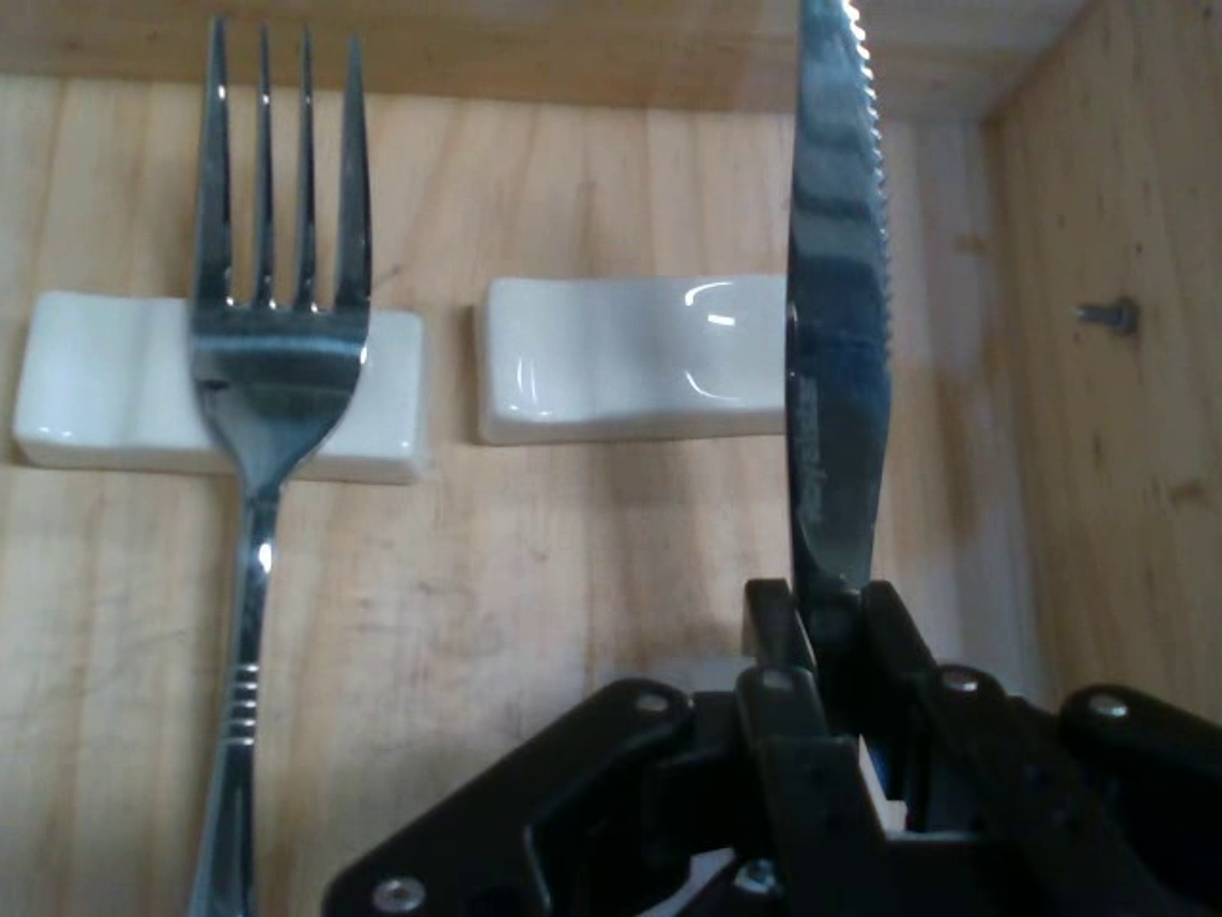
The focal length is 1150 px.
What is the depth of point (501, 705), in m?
0.234
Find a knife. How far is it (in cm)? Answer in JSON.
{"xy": [837, 377], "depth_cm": 17.2}
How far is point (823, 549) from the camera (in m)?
0.175
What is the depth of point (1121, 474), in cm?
23.3
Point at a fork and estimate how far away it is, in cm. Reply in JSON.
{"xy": [273, 367], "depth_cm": 22.3}
